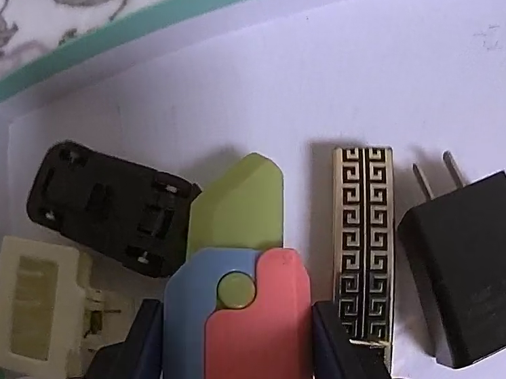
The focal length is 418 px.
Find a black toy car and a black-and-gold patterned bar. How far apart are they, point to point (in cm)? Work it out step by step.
Black toy car: pixel (110, 215), depth ~ 13.9 cm
Black-and-gold patterned bar: pixel (364, 246), depth ~ 12.4 cm
Offset across the image ~ 8.3 cm
Depth offset = 13.9 - 12.4 = 1.5 cm
Distance = sqrt(offset across the image**2 + depth offset**2) = sqrt(8.3**2 + 1.5**2) = 8.4 cm
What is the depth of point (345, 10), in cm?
16.3
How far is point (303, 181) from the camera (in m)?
0.150
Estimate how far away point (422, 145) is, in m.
0.143
